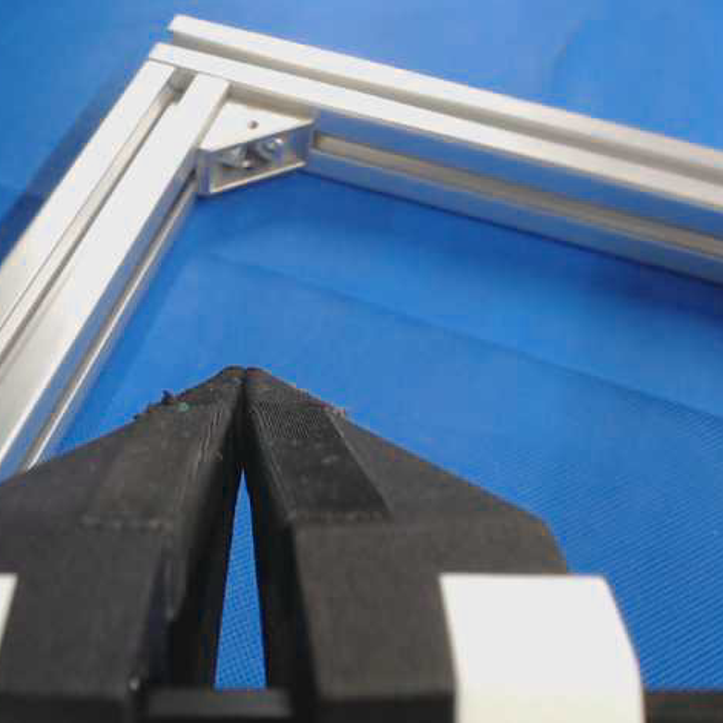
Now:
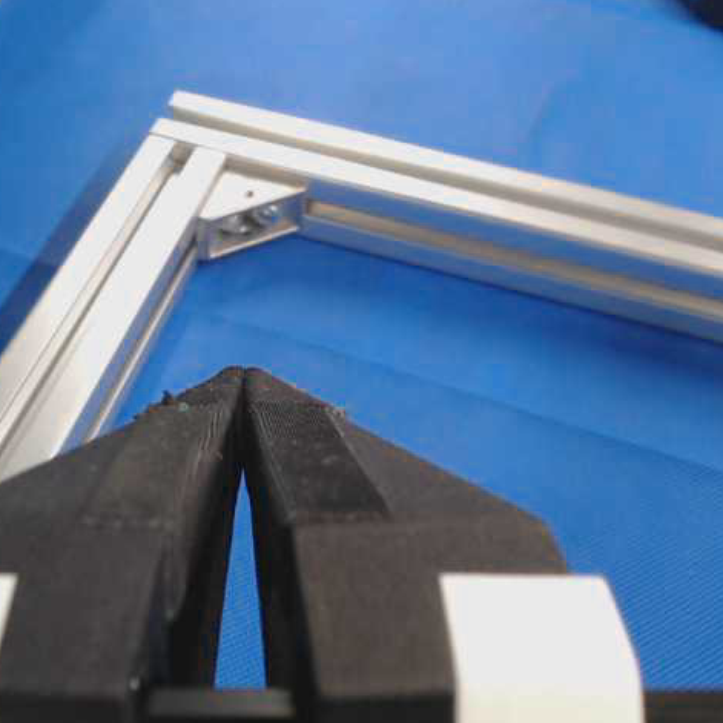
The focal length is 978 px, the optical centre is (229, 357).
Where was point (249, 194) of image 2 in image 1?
[253, 125]
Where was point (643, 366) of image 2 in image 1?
[667, 314]
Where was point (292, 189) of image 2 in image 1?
[299, 121]
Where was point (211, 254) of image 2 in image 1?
[211, 189]
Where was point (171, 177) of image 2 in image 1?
[169, 105]
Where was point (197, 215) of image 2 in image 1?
[196, 147]
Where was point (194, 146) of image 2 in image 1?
[194, 73]
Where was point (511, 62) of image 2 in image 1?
out of view
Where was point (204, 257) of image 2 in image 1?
[204, 192]
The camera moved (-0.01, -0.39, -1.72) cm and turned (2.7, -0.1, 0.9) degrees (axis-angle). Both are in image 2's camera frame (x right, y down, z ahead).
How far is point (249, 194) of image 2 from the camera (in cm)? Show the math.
In image 1: (253, 125)
Lens distortion: small
Corrected for the turn = (253, 125) rotated by (-2.7, 0.1, -0.9) degrees = (251, 173)
Parallax in y = 173 − 194 = -21 px
Pixels from centre = 173 − 357 = -184 px
Depth = (focal length × move down − pixels from centre × move ahead) ÷ parallax = (978 × (-0.39) − (-184) × (-1.72)) ÷ (-21) = (-381.42 − 316.48) ÷ (-21) = -697.9 ÷ (-21) = 33.2 cm
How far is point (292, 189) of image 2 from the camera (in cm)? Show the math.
In image 1: (299, 121)
Lens distortion: small
Corrected for the turn = (299, 121) rotated by (-2.7, 0.1, -0.9) degrees = (297, 168)
Parallax in y = 168 − 189 = -21 px
Pixels from centre = 168 − 357 = -189 px
Depth = (focal length × move down − pixels from centre × move ahead) ÷ parallax = (978 × (-0.39) − (-189) × (-1.72)) ÷ (-21) = (-381.42 − 325.08) ÷ (-21) = -706.5 ÷ (-21) = 33.6 cm
